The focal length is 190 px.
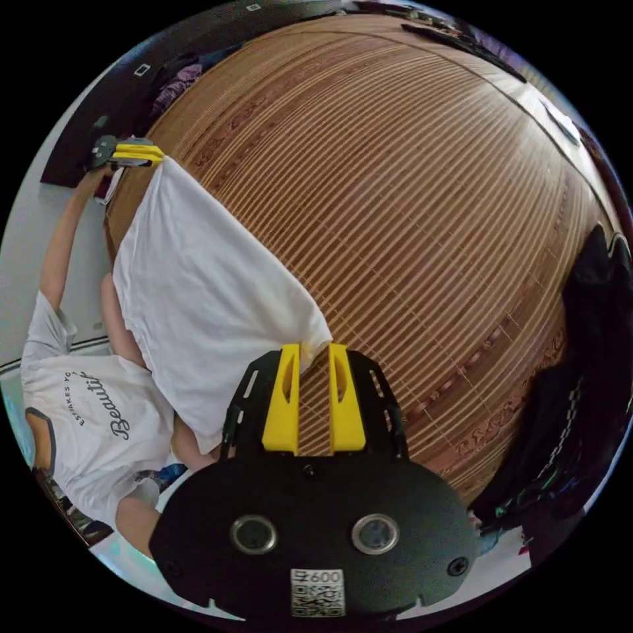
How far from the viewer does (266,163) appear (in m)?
0.186
